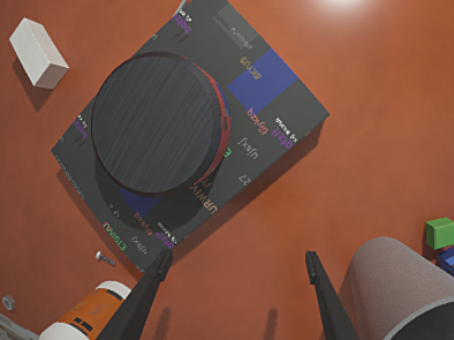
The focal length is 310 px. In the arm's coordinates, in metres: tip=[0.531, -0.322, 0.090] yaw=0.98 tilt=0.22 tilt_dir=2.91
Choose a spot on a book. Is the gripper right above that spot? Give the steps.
Book: pixel (254, 136)
Going straight down, the gripper lands at: (253, 218)
Offset right in the picture ≈ 0.005 m
Offset up in the picture ≈ 0.061 m
Picture right, in the arm's axes = (cos(yaw), sin(yaw)) = (cos(0.98), sin(0.98)) = (0.557, 0.830)
Picture up, in the arm's axes = (-sin(yaw), cos(yaw)) = (-0.830, 0.557)
Move = offset right × picture right + offset up × picture up = 0.005 × (0.557, 0.830) + 0.061 × (-0.830, 0.557) = (-0.048, 0.038) m
Target = tip + move = (0.531, -0.322) + (-0.048, 0.038) = (0.483, -0.284) m
Length of the move = √((-0.048)² + 0.038²) = 0.061 m
Lined up (within 0.02 m)? 0.061 ≥ 0.02, so no
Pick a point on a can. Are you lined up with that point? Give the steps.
Can: pixel (159, 125)
Going straight down, the gripper lands at: (253, 218)
Offset right in the picture ≈ -0.044 m
Offset up in the picture ≈ 0.068 m
Picture right, in the arm's axes = (cos(yaw), sin(yaw)) = (cos(0.98), sin(0.98)) = (0.557, 0.830)
Picture up, in the arm's axes = (-sin(yaw), cos(yaw)) = (-0.830, 0.557)
Move = offset right × picture right + offset up × picture up = -0.044 × (0.557, 0.830) + 0.068 × (-0.830, 0.557) = (-0.081, 0.001) m
Target = tip + move = (0.531, -0.322) + (-0.081, 0.001) = (0.450, -0.321) m
Length of the move = √((-0.081)² + 0.001²) = 0.081 m
Lined up (within 0.02 m)? 0.081 ≥ 0.02, so no
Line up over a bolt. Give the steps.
Bolt: pixel (100, 256)
Going straight down, the gripper lands at: (253, 218)
Offset right in the picture ≈ -0.133 m
Offset up in the picture ≈ -0.041 m
Picture right, in the arm's axes = (cos(yaw), sin(yaw)) = (cos(0.98), sin(0.98)) = (0.557, 0.830)
Picture up, in the arm's axes = (-sin(yaw), cos(yaw)) = (-0.830, 0.557)
Move = offset right × picture right + offset up × picture up = -0.133 × (0.557, 0.830) + (-0.041) × (-0.830, 0.557) = (-0.040, -0.133) m
Target = tip + move = (0.531, -0.322) + (-0.040, -0.133) = (0.491, -0.455) m
Length of the move = √((-0.040)² + (-0.133)²) = 0.139 m
Lined up to begin with (within 0.02 m)? 0.139 ≥ 0.02, so no
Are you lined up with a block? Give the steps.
Block: pixel (440, 233)
Going straight down, the gripper lands at: (253, 218)
Offset right in the picture ≈ 0.140 m
Offset up in the picture ≈ -0.010 m
Picture right, in the arm's axes = (cos(yaw), sin(yaw)) = (cos(0.98), sin(0.98)) = (0.557, 0.830)
Picture up, in the arm's axes = (-sin(yaw), cos(yaw)) = (-0.830, 0.557)
Move = offset right × picture right + offset up × picture up = 0.140 × (0.557, 0.830) + (-0.010) × (-0.830, 0.557) = (0.086, 0.111) m
Target = tip + move = (0.531, -0.322) + (0.086, 0.111) = (0.617, -0.211) m
Length of the move = √(0.086² + 0.111²) = 0.140 m
Lined up (within 0.02 m)? 0.140 ≥ 0.02, so no
